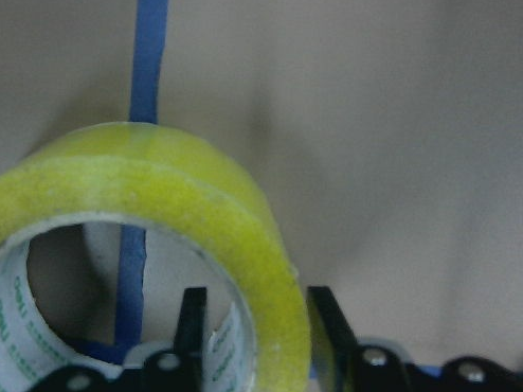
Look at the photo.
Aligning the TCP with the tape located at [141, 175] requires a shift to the left.
